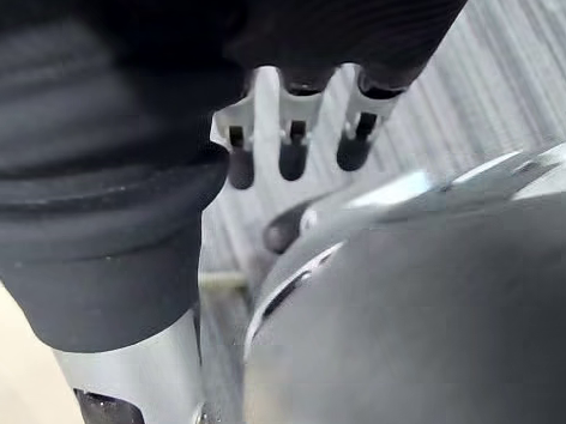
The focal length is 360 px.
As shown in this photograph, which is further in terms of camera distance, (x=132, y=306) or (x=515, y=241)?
(x=515, y=241)

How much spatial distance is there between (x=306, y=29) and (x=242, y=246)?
547mm

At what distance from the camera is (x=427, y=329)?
0.315 feet

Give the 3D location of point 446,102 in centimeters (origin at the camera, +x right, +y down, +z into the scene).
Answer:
(26.0, -17.4, 58.6)

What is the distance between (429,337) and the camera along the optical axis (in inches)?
3.70

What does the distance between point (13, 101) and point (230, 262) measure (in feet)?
1.879

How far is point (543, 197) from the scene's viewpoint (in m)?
0.120

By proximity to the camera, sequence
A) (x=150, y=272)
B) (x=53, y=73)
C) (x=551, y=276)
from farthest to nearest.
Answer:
(x=551, y=276)
(x=150, y=272)
(x=53, y=73)

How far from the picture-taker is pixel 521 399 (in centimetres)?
7.4

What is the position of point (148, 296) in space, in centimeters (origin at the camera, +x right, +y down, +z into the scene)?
(-2.3, 1.5, 6.2)

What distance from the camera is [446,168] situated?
1.867ft

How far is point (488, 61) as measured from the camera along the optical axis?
586 millimetres

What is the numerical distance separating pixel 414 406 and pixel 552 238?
0.204 ft

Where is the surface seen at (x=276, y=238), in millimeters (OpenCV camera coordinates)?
(-11, 44, 583)

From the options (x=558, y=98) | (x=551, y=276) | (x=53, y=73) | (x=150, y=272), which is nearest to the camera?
(x=53, y=73)

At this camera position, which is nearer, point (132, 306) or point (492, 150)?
point (132, 306)

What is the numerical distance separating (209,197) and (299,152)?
0.135 m

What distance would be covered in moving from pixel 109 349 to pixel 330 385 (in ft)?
0.195

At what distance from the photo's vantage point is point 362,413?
86mm

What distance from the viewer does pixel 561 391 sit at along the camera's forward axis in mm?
71

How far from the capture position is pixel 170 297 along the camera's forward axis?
0.065 metres

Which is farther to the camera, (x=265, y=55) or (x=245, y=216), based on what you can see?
(x=245, y=216)

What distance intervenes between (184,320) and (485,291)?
79 millimetres
